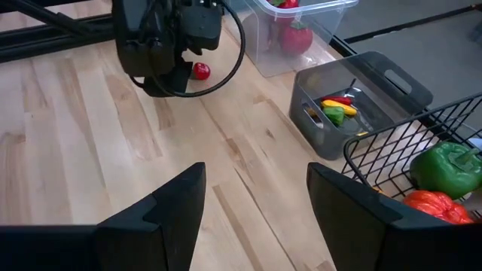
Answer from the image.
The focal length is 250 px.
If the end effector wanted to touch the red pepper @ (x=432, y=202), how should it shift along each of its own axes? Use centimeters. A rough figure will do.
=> 23 cm to the right / 13 cm down / 15 cm forward
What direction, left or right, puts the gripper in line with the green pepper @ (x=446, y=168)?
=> right
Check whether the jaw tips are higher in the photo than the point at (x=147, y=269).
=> yes
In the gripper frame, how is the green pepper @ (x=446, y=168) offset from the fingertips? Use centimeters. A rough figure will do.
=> 26 cm to the right / 10 cm down / 19 cm forward
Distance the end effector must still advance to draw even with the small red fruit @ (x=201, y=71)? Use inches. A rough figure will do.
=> 15 in
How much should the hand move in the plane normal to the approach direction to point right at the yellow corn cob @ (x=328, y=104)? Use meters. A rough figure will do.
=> 0.15 m to the right / 0.05 m down
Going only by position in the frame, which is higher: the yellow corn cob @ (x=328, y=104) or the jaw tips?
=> the yellow corn cob @ (x=328, y=104)
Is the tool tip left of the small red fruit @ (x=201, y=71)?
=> no
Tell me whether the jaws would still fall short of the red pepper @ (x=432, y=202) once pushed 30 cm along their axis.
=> no
